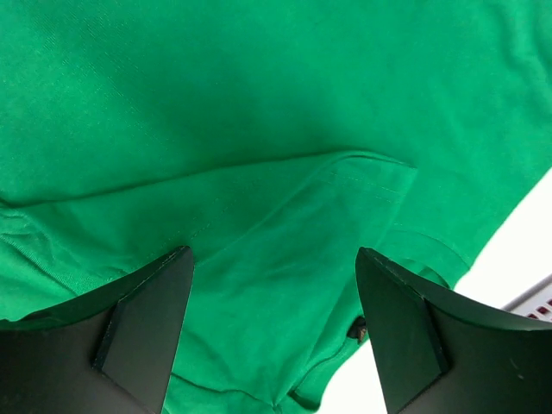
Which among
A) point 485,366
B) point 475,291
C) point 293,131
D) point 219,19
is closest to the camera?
point 485,366

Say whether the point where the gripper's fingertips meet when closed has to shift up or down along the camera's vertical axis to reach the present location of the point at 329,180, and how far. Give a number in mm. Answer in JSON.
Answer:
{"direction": "up", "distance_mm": 34}

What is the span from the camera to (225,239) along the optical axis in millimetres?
172

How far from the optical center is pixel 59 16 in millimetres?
111

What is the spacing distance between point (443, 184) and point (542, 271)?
17.2 cm

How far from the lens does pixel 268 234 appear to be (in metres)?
0.179

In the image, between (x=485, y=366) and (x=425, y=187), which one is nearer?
(x=485, y=366)

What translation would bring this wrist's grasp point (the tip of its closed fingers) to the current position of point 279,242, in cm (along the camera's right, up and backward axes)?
(0.4, 0.1, -3.4)

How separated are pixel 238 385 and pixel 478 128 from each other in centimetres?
21.7

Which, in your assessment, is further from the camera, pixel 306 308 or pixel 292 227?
pixel 306 308

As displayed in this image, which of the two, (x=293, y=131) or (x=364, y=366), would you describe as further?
(x=364, y=366)

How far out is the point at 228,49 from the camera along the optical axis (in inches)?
5.17

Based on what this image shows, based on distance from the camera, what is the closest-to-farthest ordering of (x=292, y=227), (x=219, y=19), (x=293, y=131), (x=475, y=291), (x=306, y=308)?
(x=219, y=19) < (x=293, y=131) < (x=292, y=227) < (x=306, y=308) < (x=475, y=291)

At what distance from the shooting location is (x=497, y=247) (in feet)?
0.830

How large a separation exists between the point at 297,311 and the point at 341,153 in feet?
0.342

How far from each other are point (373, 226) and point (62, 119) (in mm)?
161

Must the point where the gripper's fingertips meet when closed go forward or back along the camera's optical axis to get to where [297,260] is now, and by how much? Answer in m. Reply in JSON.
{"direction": "forward", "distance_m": 0.044}

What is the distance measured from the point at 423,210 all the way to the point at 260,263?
10.3 cm

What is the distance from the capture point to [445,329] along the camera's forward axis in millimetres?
70

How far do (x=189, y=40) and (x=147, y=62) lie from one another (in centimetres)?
1.8

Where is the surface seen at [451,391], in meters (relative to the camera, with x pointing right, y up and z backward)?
(0.036, -0.038, -0.068)

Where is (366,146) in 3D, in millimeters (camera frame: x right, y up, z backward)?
(47, 30, -172)

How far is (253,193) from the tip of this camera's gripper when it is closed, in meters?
0.032

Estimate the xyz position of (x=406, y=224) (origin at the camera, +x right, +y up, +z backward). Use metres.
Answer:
(0.081, -0.012, -0.205)

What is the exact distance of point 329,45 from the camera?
0.143 meters

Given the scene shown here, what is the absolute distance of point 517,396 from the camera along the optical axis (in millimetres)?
54

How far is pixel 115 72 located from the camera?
0.404ft
